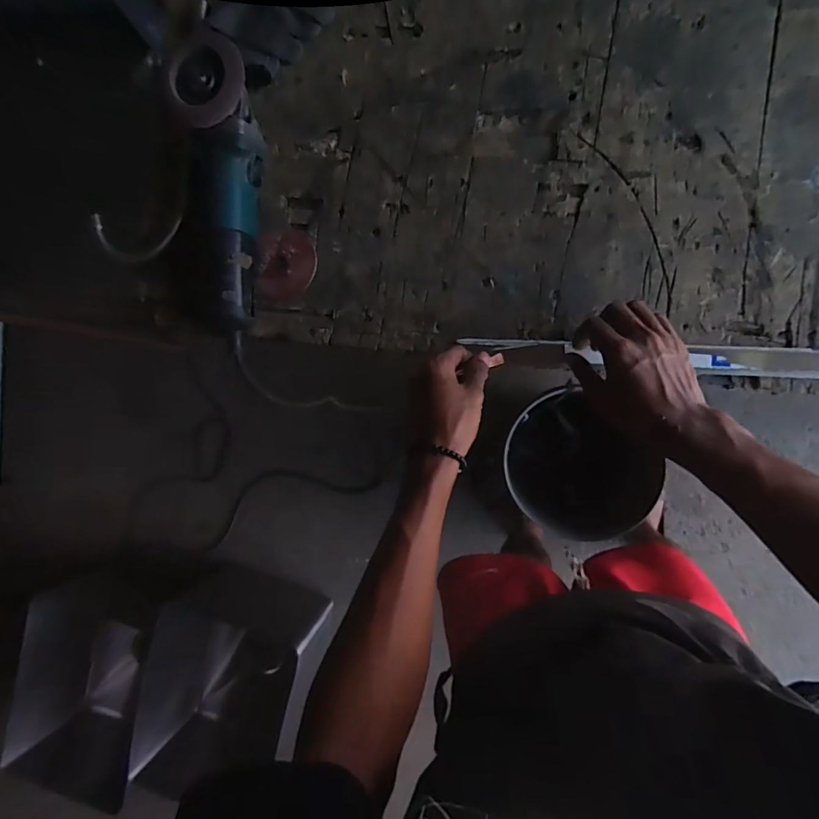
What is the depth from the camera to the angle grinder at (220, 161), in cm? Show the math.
Edges: (209, 28), (218, 331)
Physical size across the view ~ 33.9 cm
Size in pixels = sqrt((218 - 209)**2 + (331 - 28)**2) = 303 px
Focal length ~ 460 px
Distance from the camera = focal length * physical size / size in pixels = 460 * 33.9 / 303 = 51.5 cm
